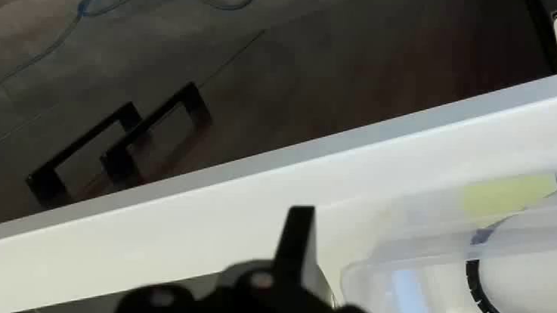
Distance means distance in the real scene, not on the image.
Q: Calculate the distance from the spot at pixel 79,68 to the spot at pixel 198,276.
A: 1.161 m.
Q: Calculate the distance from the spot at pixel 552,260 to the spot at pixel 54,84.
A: 1.459 m.
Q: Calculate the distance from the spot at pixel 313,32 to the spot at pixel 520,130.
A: 0.629 m.
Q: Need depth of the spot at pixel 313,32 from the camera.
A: 0.954 m.
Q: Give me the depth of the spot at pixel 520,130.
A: 0.364 m.
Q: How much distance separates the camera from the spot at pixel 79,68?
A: 1.543 m.
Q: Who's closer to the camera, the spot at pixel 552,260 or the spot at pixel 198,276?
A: The spot at pixel 552,260.
